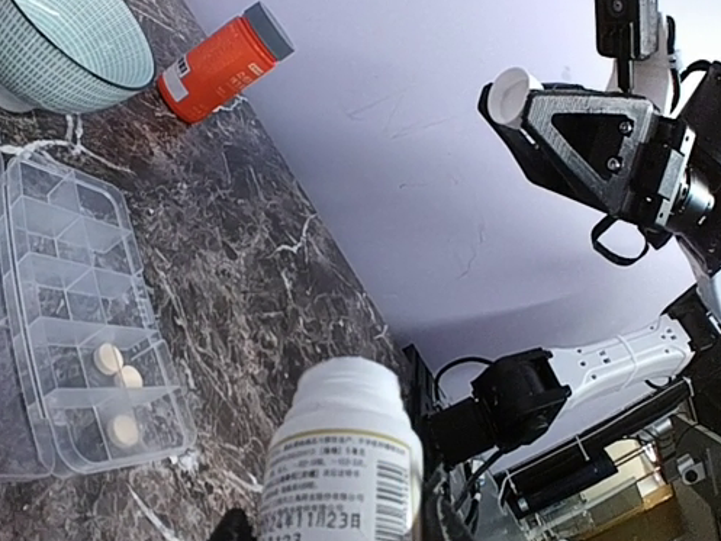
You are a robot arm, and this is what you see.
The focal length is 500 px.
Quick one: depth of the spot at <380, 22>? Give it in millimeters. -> ~631 mm
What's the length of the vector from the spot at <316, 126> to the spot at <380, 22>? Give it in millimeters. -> ~174 mm
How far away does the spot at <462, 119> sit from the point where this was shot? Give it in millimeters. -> ~651 mm
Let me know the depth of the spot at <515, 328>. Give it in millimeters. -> ~708 mm
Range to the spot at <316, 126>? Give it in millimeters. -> ~673 mm
